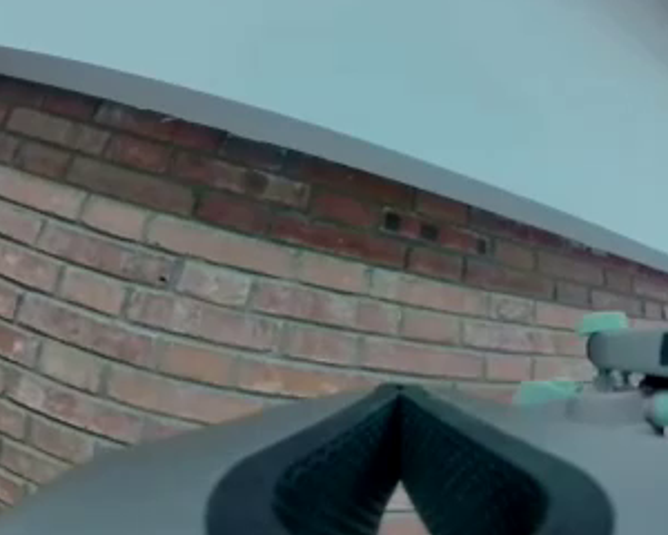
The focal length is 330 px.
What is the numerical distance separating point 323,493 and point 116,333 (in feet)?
1.69

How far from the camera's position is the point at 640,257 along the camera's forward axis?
602mm

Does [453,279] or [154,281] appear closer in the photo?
[154,281]

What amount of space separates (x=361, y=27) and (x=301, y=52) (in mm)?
122

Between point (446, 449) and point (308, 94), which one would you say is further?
point (308, 94)

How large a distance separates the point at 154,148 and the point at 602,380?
25.56 inches

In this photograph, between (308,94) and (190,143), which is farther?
(190,143)

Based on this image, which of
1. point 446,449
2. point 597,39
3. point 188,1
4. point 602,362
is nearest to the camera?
point 446,449

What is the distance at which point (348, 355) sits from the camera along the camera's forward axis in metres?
0.53

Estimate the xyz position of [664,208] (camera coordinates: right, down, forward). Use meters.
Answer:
(0.798, -0.123, 0.565)

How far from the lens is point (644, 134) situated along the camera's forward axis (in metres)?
0.59

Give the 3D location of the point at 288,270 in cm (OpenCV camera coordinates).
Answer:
(-7.2, 0.6, 53.5)

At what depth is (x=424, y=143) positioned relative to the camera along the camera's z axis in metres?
0.46

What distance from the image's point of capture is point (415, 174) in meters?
0.50

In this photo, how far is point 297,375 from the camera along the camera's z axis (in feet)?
1.68

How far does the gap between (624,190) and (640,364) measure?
63.2cm

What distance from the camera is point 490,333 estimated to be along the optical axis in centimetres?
58.0

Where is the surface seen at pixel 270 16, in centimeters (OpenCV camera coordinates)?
(-11.4, -38.1, 44.1)

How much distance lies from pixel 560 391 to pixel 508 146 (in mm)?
428

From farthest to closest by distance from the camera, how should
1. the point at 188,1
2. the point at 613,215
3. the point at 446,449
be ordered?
the point at 613,215 > the point at 188,1 > the point at 446,449

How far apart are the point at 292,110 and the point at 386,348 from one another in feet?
1.28

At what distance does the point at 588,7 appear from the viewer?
66.1 cm

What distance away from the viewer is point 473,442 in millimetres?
68
